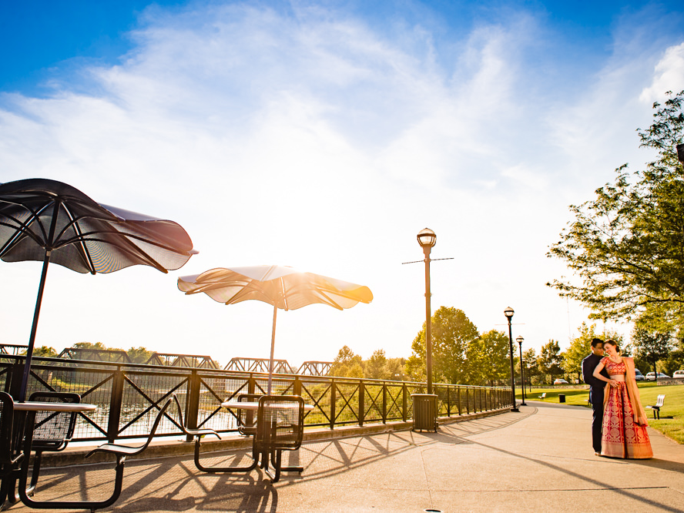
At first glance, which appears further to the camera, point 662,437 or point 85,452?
point 662,437

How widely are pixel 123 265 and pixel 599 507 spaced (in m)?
5.94

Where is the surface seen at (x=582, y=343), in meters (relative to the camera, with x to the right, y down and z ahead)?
(27.13, 9.79, 49.38)

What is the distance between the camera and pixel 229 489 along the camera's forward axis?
15.2 feet

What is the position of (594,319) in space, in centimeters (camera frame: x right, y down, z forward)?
(1008, 252, 1751)

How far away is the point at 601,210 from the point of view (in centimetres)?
1676

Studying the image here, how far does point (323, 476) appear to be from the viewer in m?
5.40

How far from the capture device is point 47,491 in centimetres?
415

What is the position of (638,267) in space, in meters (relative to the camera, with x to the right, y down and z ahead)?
(10.36, 0.39, 15.31)

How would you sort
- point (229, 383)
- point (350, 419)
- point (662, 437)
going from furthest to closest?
point (350, 419) > point (662, 437) > point (229, 383)

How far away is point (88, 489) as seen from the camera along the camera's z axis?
427cm

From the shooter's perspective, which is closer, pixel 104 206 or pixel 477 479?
pixel 104 206

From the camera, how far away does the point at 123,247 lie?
5.28 metres

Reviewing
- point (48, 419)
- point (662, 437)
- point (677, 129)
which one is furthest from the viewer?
point (677, 129)

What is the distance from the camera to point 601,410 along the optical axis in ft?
25.2

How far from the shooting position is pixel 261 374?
8.09 metres

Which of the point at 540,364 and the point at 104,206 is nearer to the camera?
the point at 104,206

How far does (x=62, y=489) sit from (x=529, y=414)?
20716 millimetres

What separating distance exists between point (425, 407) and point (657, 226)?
34.3 feet

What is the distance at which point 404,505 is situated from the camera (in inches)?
167

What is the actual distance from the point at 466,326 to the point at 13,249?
38860 millimetres

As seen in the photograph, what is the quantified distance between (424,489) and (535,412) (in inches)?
814

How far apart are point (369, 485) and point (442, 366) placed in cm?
3547
